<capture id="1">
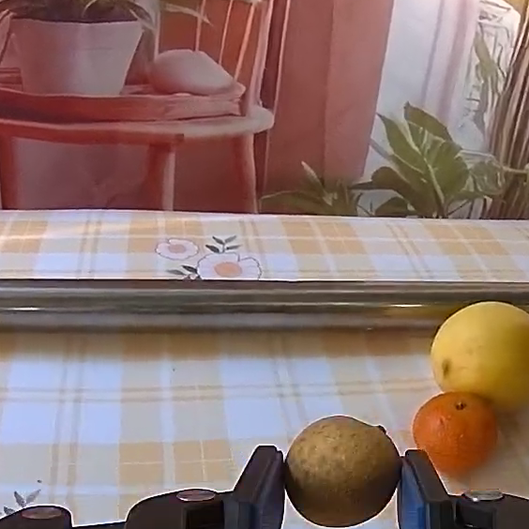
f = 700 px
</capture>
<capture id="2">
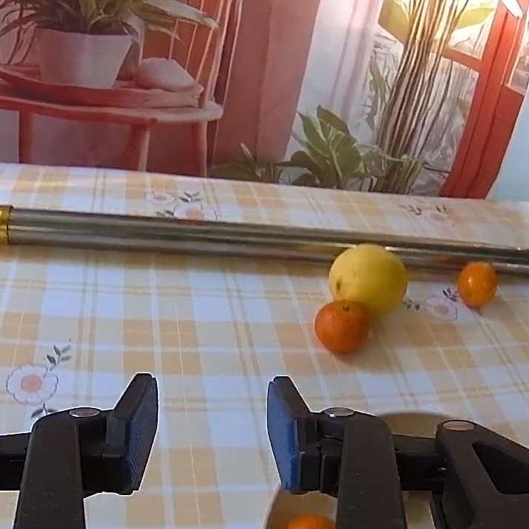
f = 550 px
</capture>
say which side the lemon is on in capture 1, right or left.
right
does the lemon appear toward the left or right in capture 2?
right
